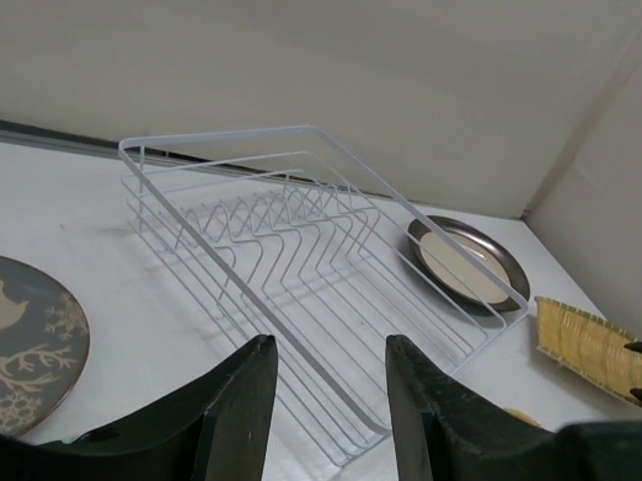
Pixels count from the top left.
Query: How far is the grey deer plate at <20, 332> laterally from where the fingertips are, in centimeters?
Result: For the grey deer plate at <20, 332>: 27.4cm to the left.
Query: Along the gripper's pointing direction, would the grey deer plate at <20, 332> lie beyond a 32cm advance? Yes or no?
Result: no
